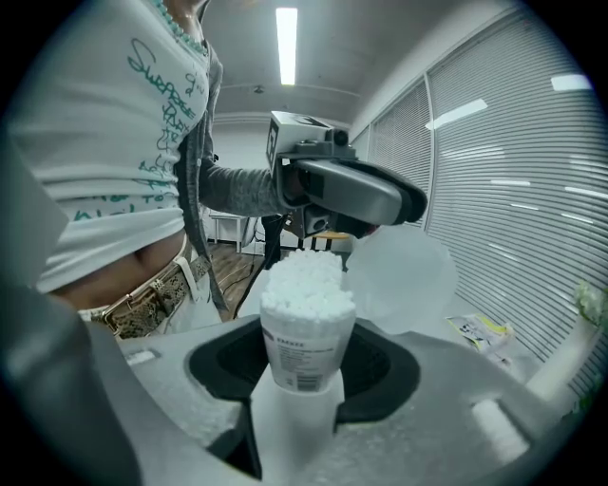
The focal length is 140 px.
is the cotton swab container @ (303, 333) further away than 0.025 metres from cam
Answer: yes
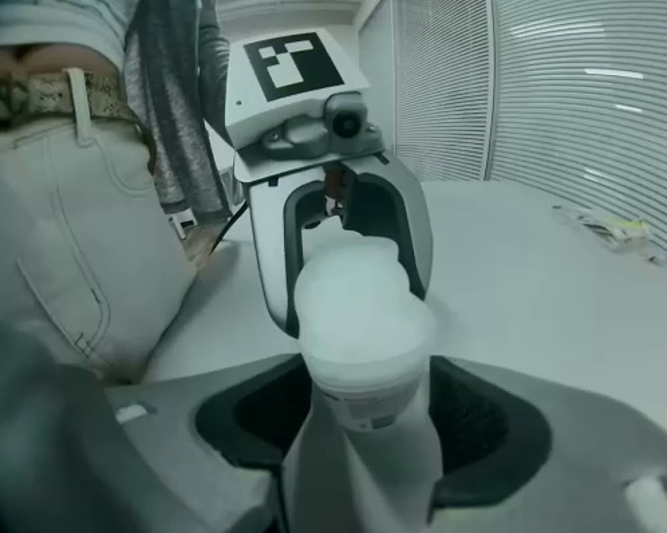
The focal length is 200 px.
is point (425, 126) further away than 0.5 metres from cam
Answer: yes
